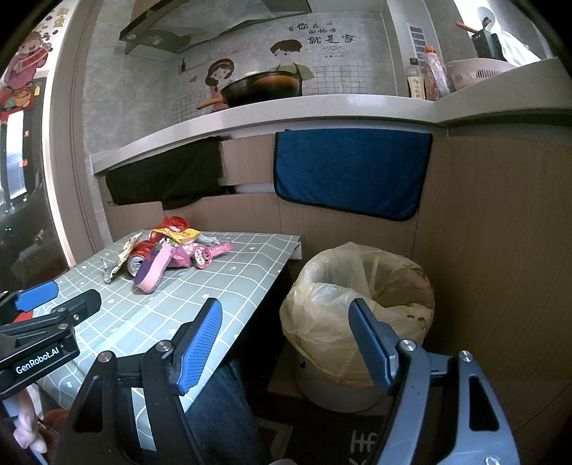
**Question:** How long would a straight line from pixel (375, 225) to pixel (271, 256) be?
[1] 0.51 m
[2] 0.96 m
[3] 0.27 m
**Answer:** [3] 0.27 m

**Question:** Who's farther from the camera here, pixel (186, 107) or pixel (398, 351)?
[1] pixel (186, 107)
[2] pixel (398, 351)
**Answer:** [1] pixel (186, 107)

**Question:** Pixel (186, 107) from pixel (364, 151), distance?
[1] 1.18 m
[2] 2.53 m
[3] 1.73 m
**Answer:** [1] 1.18 m

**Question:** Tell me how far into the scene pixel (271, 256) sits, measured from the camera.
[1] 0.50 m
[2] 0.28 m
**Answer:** [1] 0.50 m

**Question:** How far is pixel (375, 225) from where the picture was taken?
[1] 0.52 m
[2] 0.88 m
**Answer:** [1] 0.52 m

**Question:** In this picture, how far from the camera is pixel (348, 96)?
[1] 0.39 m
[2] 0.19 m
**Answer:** [1] 0.39 m

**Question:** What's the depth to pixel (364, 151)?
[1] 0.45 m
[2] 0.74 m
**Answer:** [1] 0.45 m

